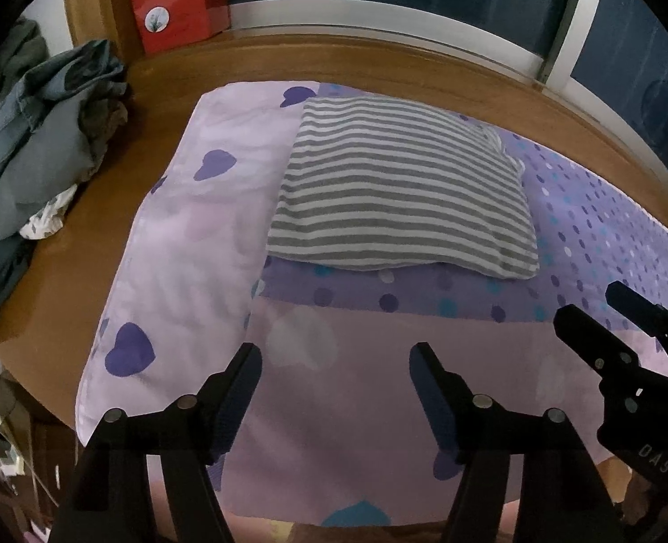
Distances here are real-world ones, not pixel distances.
The straight-line distance between point 301,360 and point 428,255 is 3.8 inches.
The z-distance from the camera to point 558,359 is 6.0 inches.
Point 208,176 has a depth from the camera of 8.5 inches.
Relative to the camera, point 143,337 sits at a depth of 5.8 inches.
